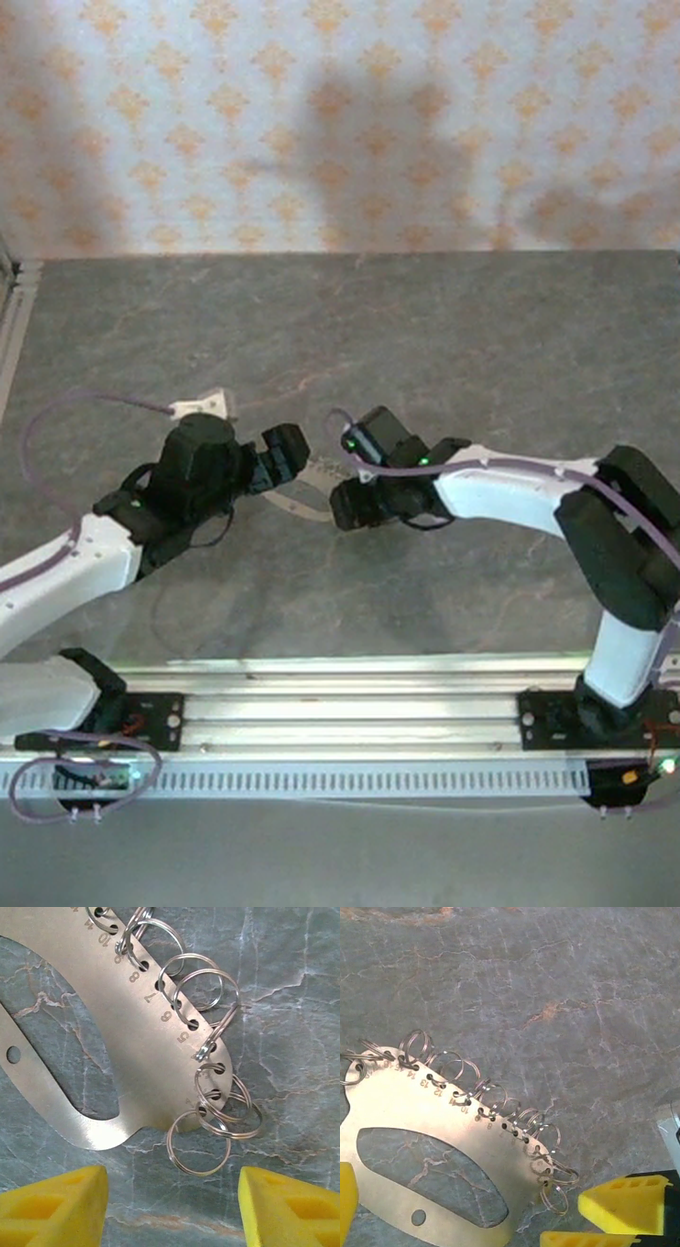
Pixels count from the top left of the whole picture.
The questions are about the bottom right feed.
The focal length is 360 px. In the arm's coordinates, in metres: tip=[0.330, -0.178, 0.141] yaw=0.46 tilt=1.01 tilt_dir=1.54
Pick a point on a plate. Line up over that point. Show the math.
Plate: at (442, 1137)
Going straight down, the gripper lands at: (380, 1179)
Error right in the image ~ 0.032 m
Error up in the image ~ 0.024 m
Image right, in the arm's axes = (cos(yaw), sin(yaw)) = (cos(0.46), sin(0.46)) = (0.896, 0.444)
Image up, in the arm's axes = (-sin(yaw), cos(yaw)) = (-0.444, 0.896)
Move = error right * image right + error up * image up = 0.032 * (0.896, 0.444) + 0.024 * (-0.444, 0.896) = (0.018, 0.036) m
Target = tip + move = (0.330, -0.178) + (0.018, 0.036) = (0.348, -0.142) m
Distance to move = sqrt(0.018**2 + 0.036**2) = 0.040 m
Lined up to begin with (within 0.02 m)? 0.040 >= 0.02, so no
